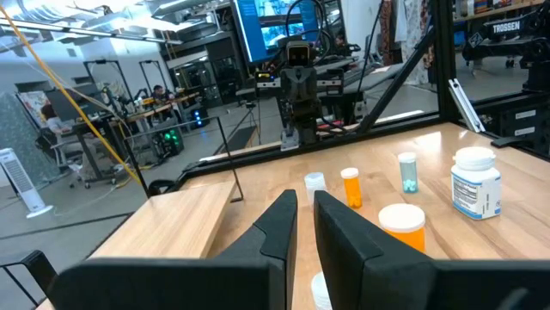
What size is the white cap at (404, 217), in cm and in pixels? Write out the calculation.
Physical size ≈ 4.3 cm
Edge pixels: (379, 217), (424, 217)
Size in pixels = 424 - 379 = 45 px
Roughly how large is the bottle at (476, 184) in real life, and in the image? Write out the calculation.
Physical size ≈ 9.1 cm
Edge pixels: (476, 146), (476, 219)
Size in pixels = 219 - 146 = 73 px
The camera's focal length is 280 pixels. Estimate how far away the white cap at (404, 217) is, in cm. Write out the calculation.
Distance = focal length * physical size / size in pixels = 280 * 4.3 / 45 = 26.8 cm
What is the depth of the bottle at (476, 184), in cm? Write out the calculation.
Distance = focal length * physical size / size in pixels = 280 * 9.1 / 73 = 34.9 cm
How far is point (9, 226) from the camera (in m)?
3.377
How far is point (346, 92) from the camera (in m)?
1.167
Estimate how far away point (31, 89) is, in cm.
468.6
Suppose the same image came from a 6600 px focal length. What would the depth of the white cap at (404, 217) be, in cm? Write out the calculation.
Distance = focal length * physical size / size in pixels = 6600 * 4.3 / 45 = 630.7 cm
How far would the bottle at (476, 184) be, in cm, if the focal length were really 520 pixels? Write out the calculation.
Distance = focal length * physical size / size in pixels = 520 * 9.1 / 73 = 64.8 cm
